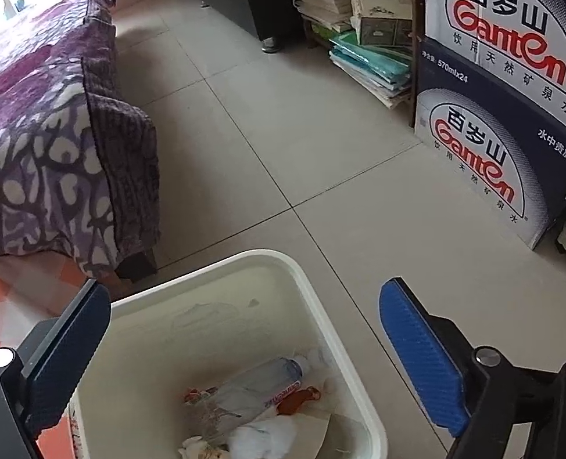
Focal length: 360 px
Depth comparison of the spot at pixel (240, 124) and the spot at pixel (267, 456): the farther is the spot at pixel (240, 124).
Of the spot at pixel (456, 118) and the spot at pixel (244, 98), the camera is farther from the spot at pixel (244, 98).
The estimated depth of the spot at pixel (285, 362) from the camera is 18 inches.
